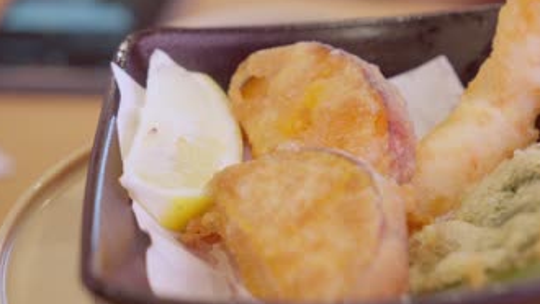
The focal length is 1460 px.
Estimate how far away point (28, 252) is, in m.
0.437
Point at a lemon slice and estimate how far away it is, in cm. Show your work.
Location: (179, 143)
Endpoints: (167, 228), (189, 72)
Span in the image = √((189 - 167)² + (228 - 72)²) = 158 px
Physical span ≈ 4.6 cm
Depth = focal length · physical span / span in the image = 1460 · 4.6 / 158 = 42.5 cm
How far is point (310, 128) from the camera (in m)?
0.430
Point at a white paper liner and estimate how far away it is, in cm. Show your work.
Location: (220, 273)
Endpoints: (148, 250), (452, 74)
Span in the image = √((452 - 148)² + (250 - 74)²) = 351 px
Physical span ≈ 9.5 cm
Depth = focal length · physical span / span in the image = 1460 · 9.5 / 351 = 39.5 cm
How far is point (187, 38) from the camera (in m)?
0.464
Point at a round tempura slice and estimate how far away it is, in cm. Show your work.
Location: (313, 228)
Endpoints: (211, 192), (406, 260)
Span in the image = √((406 - 211)² + (260 - 192)²) = 207 px
Physical span ≈ 5.2 cm
Depth = focal length · physical span / span in the image = 1460 · 5.2 / 207 = 36.7 cm
